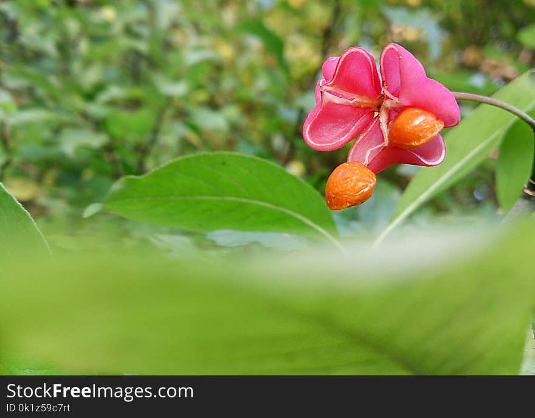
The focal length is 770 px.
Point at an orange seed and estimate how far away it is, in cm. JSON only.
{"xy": [413, 128], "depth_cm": 8.4}
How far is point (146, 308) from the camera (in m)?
0.053
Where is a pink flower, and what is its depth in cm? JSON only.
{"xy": [377, 108], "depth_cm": 9.1}
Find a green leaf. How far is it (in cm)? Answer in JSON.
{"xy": [223, 196], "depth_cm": 9.9}
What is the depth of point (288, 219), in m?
0.104
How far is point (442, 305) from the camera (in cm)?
5.8
